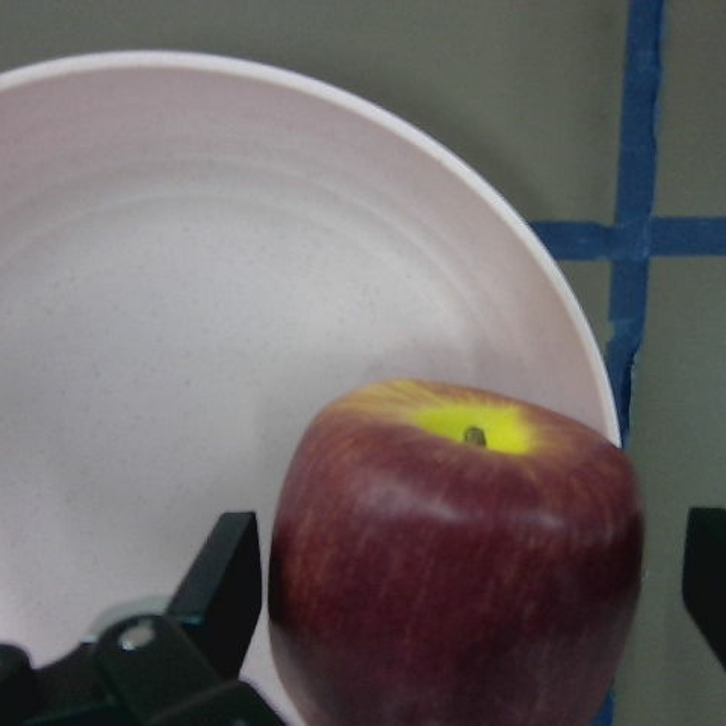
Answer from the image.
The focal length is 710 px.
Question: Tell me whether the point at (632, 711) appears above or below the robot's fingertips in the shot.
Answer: below

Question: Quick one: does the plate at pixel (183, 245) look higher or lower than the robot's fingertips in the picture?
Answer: higher

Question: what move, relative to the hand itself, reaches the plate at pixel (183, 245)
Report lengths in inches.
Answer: left: 2.6 inches, then up: 2.5 inches, then forward: 0.7 inches

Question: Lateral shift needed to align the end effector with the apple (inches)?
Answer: left: 0.2 inches

